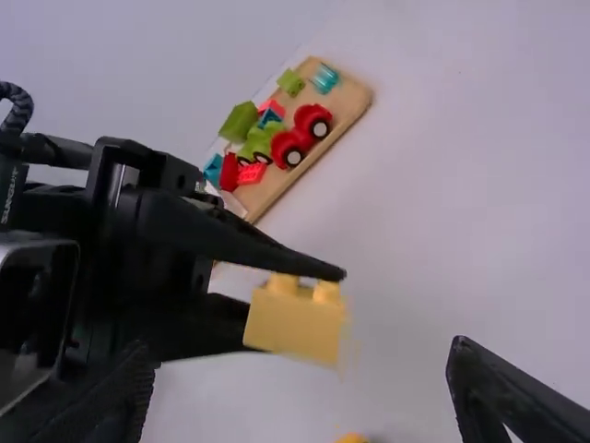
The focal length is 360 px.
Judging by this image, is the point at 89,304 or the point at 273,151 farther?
the point at 273,151

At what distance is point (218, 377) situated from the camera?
36.7cm

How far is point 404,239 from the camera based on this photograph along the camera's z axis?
29.4 centimetres

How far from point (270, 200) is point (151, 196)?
33.3 cm

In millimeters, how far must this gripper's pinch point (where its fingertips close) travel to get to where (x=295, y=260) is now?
47

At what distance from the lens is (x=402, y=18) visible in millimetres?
493

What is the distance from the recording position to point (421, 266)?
0.270 m

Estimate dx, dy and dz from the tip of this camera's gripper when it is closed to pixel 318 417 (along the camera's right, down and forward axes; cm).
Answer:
(1.6, 10.5, 16.8)

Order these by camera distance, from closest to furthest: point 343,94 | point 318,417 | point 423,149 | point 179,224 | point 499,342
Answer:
point 179,224, point 499,342, point 318,417, point 423,149, point 343,94

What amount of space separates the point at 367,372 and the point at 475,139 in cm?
20.4

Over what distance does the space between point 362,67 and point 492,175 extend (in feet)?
0.976

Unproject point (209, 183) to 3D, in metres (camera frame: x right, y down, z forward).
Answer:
(-0.135, -0.066, 0.564)

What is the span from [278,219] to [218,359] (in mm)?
173

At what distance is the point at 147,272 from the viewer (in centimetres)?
14.6

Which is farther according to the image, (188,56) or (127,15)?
(188,56)

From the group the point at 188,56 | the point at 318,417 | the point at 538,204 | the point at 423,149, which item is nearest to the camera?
the point at 538,204

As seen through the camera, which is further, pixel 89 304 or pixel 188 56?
pixel 188 56

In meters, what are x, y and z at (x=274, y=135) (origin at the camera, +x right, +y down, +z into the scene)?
(-0.031, -0.126, 0.504)

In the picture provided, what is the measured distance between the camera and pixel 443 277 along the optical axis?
0.828ft

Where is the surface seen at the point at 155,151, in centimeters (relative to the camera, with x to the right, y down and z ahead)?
(-6.2, -3.3, 15.9)

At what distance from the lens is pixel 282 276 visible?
0.414 ft

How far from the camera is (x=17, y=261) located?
0.090 meters

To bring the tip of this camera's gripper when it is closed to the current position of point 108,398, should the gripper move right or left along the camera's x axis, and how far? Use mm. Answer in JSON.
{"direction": "left", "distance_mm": 40}

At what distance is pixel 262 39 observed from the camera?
71.8 centimetres

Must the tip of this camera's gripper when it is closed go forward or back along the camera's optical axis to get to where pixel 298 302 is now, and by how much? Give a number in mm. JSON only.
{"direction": "forward", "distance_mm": 26}

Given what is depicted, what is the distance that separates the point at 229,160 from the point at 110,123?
31.8cm

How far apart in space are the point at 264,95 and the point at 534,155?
0.574 meters
